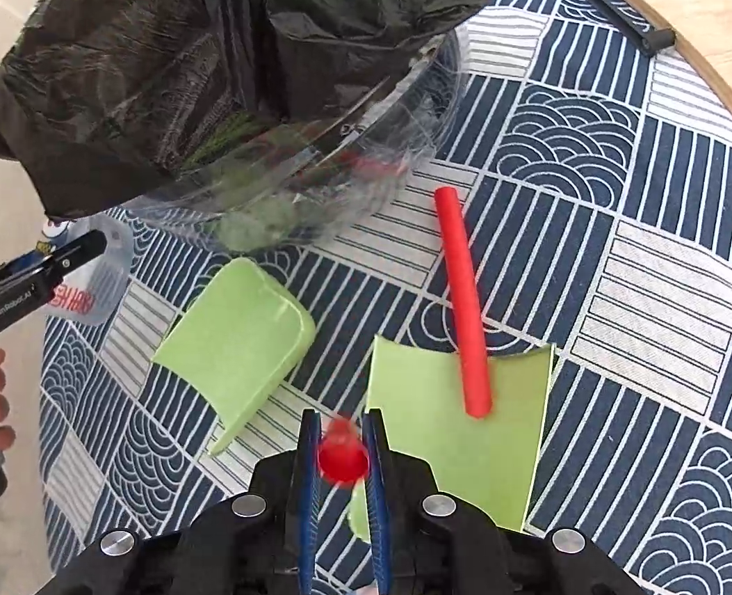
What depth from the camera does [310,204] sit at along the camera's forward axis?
18.2 centimetres

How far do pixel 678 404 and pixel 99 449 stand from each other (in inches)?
14.77

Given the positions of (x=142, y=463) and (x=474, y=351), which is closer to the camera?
(x=474, y=351)

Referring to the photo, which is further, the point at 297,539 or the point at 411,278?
the point at 411,278

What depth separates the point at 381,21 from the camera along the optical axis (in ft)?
0.331

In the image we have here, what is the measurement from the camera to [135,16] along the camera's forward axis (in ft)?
0.271

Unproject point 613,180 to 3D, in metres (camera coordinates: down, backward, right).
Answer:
(-0.060, -0.186, 0.126)

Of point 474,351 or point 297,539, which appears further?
point 474,351

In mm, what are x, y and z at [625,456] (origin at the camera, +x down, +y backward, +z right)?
(65, -148, 111)

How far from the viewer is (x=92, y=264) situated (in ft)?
1.053

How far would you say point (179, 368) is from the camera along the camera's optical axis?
23.3 centimetres

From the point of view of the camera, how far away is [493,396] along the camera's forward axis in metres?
0.173

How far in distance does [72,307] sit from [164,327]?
71 mm

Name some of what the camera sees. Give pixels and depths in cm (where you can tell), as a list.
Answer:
- green paper sheet (457,433): 17.5 cm
- black bag (251,22): 9.4 cm
- wooden cutting board (717,8)
- red tube (343,457): 11.3 cm

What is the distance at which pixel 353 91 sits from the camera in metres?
0.111

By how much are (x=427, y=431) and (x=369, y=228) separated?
11.3 cm

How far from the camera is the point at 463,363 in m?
0.180

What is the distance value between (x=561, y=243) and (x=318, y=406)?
5.69 inches
